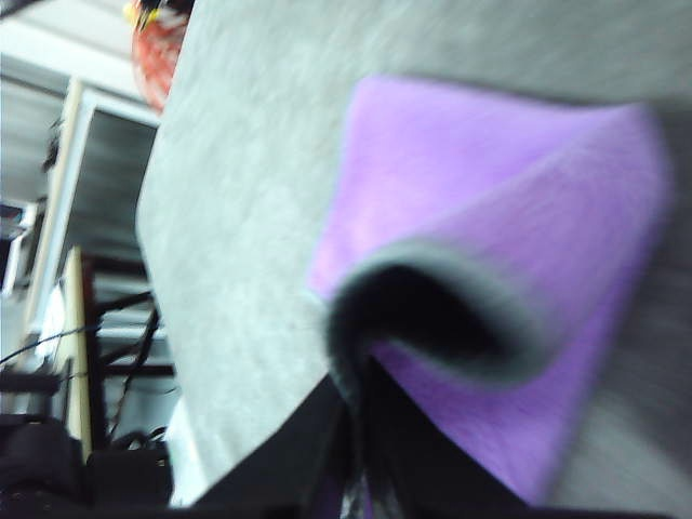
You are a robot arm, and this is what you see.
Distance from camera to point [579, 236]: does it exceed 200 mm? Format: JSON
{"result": false}
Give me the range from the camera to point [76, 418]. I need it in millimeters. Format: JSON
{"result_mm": 796}
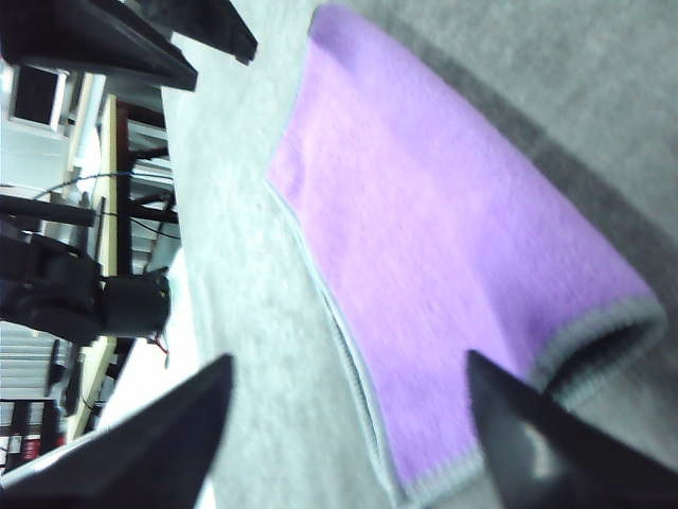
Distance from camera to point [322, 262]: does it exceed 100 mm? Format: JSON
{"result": true}
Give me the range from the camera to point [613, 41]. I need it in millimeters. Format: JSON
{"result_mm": 141}
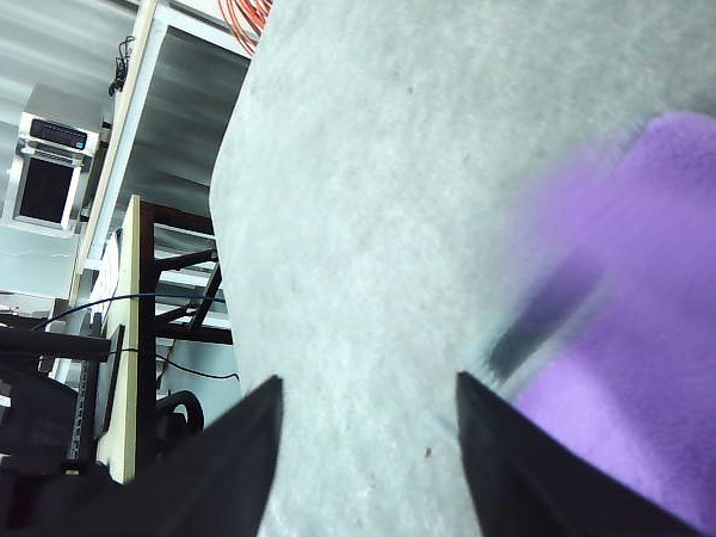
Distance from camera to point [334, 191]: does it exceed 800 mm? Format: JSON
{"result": false}
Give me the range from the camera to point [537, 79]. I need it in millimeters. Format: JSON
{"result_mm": 195}
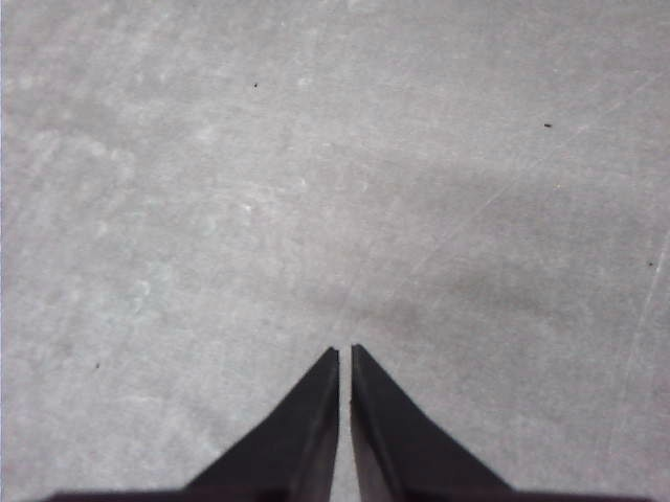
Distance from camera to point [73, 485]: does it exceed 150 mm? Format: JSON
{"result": true}
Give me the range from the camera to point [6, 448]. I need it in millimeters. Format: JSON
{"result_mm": 304}
